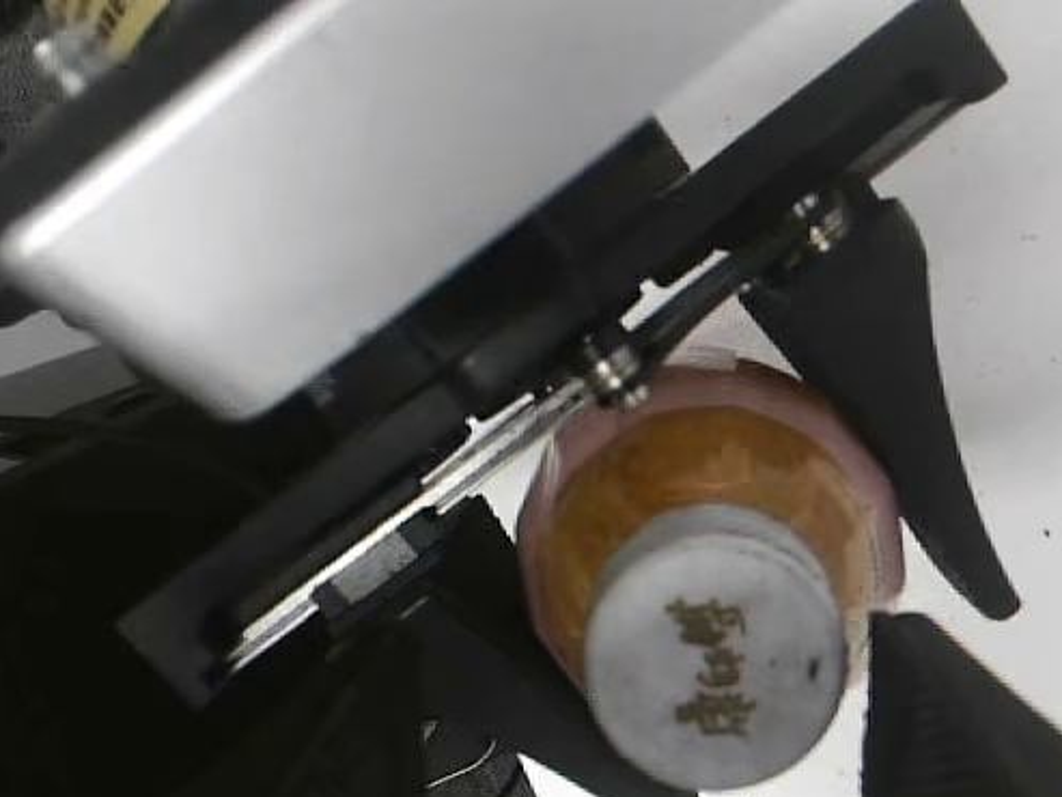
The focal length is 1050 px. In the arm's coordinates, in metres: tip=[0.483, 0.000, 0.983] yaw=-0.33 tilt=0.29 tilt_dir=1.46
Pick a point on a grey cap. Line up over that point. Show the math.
Grey cap: at (718, 658)
Going straight down, the gripper lands at: (649, 699)
Gap right in the image ≈ 0.007 m
Gap up in the image ≈ 0.007 m
Image right, in the arm's axes = (cos(yaw), sin(yaw)) = (cos(-0.33), sin(-0.33)) = (0.946, -0.324)
Image up, in the arm's axes = (-sin(yaw), cos(yaw)) = (0.324, 0.946)
Move = gap right × image right + gap up × image up = 0.007 × (0.946, -0.324) + 0.007 × (0.324, 0.946) = (0.009, 0.004) m
New position = tip + move = (0.483, 0.000) + (0.009, 0.004) = (0.492, 0.004) m
Length of the move = √(0.009² + 0.004²) = 0.010 m
Lined up before moving (within 0.02 m)? 0.010 < 0.02, so yes
